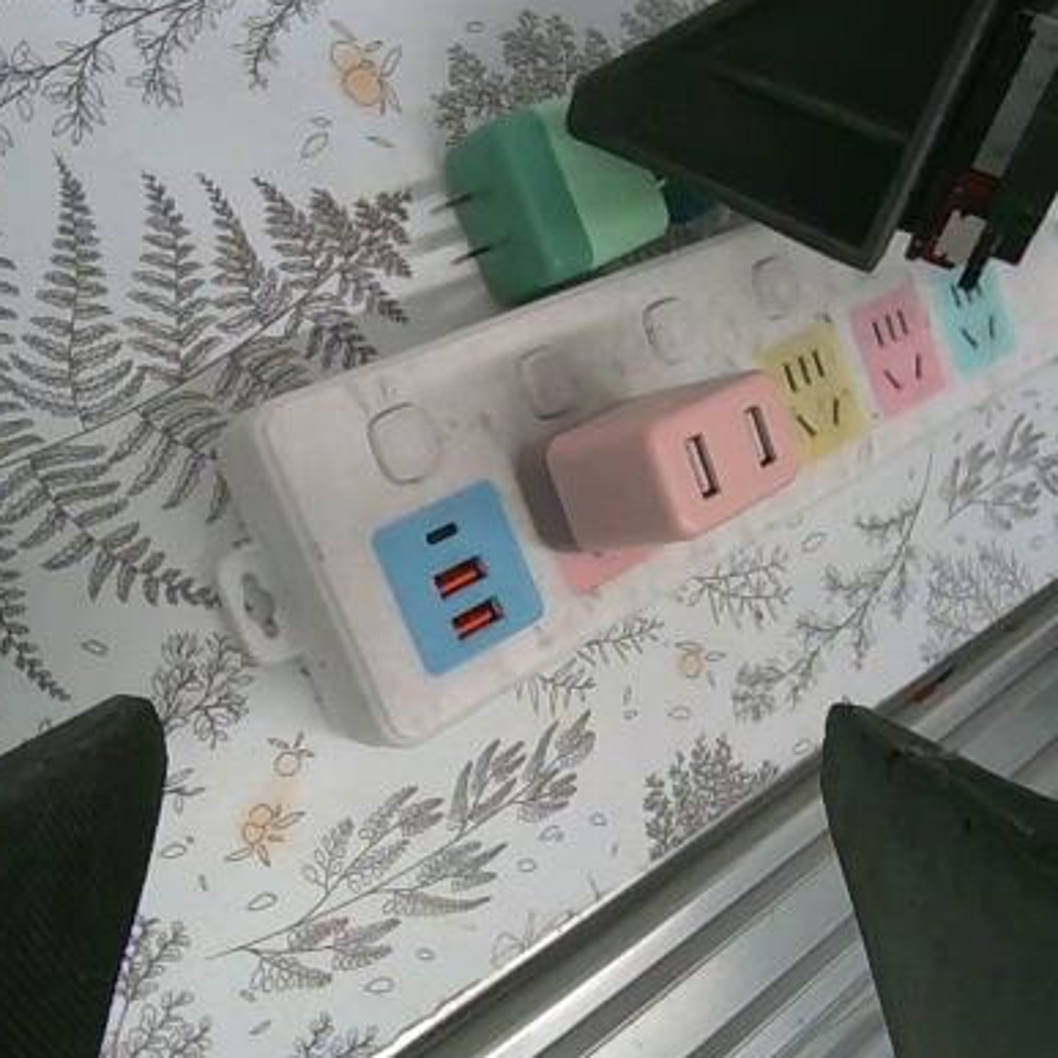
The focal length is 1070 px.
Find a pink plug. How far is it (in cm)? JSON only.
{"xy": [662, 468], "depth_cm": 20.5}
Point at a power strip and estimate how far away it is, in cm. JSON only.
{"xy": [359, 460], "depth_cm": 22.2}
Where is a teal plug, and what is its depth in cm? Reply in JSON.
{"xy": [548, 203], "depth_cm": 25.7}
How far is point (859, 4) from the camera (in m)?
0.205
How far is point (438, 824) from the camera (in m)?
0.262
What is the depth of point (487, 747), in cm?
27.0
